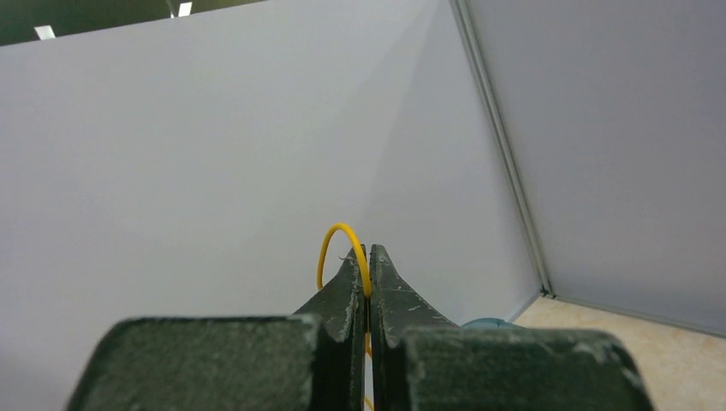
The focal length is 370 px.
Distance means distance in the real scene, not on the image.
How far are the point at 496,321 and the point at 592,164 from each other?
449mm

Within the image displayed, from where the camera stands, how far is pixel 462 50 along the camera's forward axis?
3.178 feet

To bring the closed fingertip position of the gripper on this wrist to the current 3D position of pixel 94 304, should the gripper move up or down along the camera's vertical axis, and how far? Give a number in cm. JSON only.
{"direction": "down", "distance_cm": 13.3}

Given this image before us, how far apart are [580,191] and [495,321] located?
1.286 ft

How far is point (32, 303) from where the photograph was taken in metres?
0.524

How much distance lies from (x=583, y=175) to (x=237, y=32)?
833 mm

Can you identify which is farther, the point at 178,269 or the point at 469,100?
the point at 469,100

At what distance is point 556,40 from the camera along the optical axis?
81.4 centimetres

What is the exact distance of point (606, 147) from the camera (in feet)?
2.709

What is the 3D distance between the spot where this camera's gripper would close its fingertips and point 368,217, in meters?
0.667

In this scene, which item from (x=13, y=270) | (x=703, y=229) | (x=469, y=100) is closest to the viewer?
(x=13, y=270)

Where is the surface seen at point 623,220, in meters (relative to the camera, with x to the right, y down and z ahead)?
(0.600, 0.035, 0.863)

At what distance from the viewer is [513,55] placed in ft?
2.980

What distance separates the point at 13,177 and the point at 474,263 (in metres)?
0.935

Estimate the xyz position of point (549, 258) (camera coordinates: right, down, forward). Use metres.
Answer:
(0.529, 0.155, 1.081)

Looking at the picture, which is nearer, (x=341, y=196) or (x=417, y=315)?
(x=417, y=315)

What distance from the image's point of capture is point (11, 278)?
514 mm

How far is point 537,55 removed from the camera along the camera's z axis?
0.862 metres

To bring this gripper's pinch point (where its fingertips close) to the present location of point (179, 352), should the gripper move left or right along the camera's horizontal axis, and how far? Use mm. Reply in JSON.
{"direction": "left", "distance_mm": 17}

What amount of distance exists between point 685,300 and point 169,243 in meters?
1.082

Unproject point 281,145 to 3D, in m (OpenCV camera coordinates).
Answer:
(-0.170, -0.115, 0.715)

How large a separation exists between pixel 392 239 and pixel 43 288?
0.617 meters

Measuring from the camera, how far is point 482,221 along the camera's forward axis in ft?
3.292

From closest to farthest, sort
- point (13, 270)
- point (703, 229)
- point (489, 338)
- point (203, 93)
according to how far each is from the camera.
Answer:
point (489, 338)
point (13, 270)
point (203, 93)
point (703, 229)

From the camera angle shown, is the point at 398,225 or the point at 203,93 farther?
the point at 398,225

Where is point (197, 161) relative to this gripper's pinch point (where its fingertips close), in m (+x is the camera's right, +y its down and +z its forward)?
(-0.298, -0.096, 0.489)

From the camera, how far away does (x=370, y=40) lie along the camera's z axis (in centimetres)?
82.1
